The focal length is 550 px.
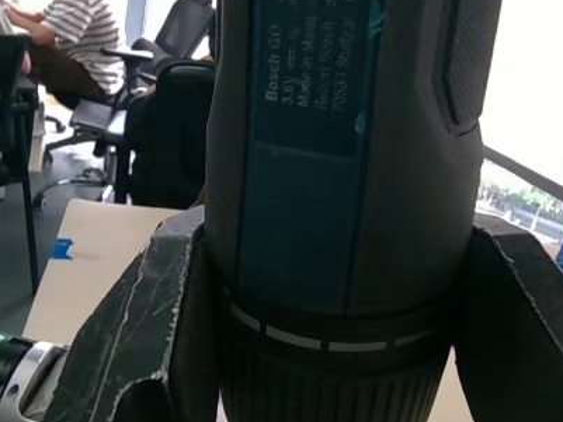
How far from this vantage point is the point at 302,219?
0.068 metres

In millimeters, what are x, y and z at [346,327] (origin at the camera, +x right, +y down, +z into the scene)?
(8, 15, 73)

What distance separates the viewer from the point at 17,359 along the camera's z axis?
0.300 meters

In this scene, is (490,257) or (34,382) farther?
(34,382)

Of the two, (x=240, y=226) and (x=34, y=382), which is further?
(x=34, y=382)

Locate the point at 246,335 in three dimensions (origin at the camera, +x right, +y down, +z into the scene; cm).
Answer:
(-0.5, 1.7, 7.9)

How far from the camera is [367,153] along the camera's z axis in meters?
0.063

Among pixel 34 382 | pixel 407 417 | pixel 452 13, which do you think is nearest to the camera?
pixel 452 13

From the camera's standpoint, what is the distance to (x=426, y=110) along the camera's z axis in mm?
61

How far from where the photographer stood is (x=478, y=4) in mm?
59

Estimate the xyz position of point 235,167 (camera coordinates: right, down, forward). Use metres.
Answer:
(-0.006, -0.006, 0.069)

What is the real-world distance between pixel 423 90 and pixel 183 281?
0.119 feet

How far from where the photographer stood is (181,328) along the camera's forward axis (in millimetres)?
64

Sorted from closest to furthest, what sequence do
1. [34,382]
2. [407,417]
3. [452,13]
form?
1. [452,13]
2. [407,417]
3. [34,382]

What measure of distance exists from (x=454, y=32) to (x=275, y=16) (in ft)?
0.064

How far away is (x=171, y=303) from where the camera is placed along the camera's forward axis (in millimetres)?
66

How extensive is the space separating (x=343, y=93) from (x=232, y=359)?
4.4 cm

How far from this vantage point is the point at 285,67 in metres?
0.062

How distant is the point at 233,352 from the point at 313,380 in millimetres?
13

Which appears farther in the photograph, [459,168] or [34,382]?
[34,382]

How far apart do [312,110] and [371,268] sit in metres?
0.021

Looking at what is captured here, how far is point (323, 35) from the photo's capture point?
59 mm
